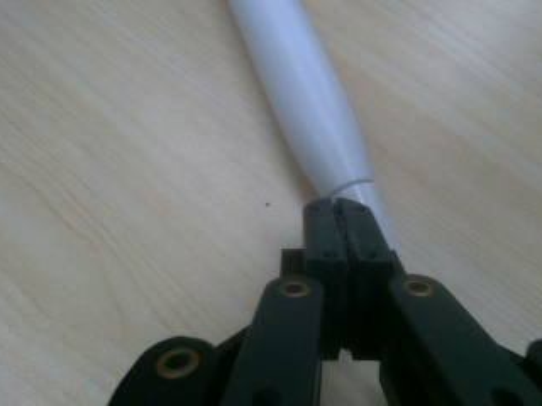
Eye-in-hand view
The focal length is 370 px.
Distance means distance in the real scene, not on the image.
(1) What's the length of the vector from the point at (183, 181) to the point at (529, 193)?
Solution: 128 millimetres
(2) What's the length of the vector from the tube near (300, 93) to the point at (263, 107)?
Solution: 38 millimetres
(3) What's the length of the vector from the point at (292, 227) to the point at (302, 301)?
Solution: 62 millimetres
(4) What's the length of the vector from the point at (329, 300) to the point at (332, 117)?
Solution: 54 millimetres
